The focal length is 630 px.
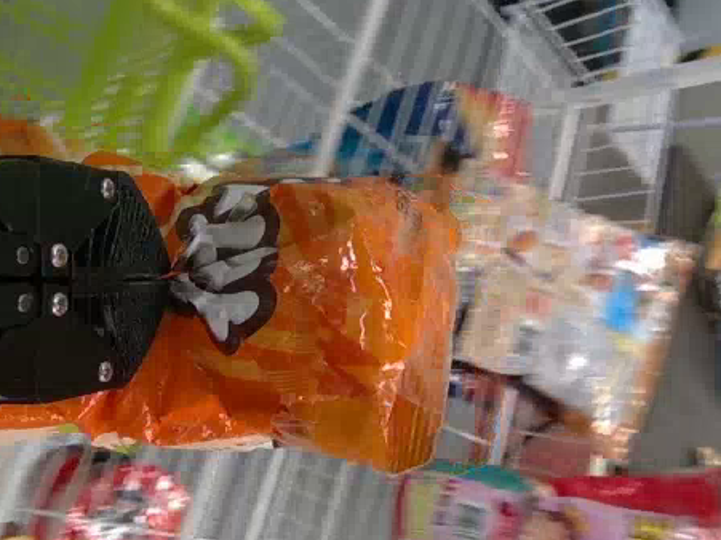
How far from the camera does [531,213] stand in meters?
0.43

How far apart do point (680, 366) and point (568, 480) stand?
3.239 feet

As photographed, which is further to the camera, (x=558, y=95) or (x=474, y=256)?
(x=558, y=95)

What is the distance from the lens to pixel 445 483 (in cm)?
41.1

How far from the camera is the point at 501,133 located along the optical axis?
552 mm

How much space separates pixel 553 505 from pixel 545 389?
73 millimetres

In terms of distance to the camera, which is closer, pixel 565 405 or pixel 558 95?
pixel 565 405

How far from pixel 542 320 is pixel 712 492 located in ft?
0.47

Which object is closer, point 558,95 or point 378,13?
point 378,13

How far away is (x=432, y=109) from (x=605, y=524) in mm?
352

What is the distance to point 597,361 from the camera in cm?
41.9

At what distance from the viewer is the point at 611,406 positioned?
0.42 meters

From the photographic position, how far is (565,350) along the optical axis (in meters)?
0.41

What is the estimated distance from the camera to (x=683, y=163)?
1295mm

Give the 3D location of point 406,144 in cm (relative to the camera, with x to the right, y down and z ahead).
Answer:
(4.0, -10.9, 54.5)

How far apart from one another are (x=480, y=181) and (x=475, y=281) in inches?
2.97

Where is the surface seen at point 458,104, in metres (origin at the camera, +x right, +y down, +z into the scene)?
(0.085, -0.144, 0.547)

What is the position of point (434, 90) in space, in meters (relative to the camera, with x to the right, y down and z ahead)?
(0.064, -0.157, 0.550)

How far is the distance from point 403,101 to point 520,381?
273 mm

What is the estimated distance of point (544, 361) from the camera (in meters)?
0.41

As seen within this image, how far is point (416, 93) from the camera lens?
556 mm
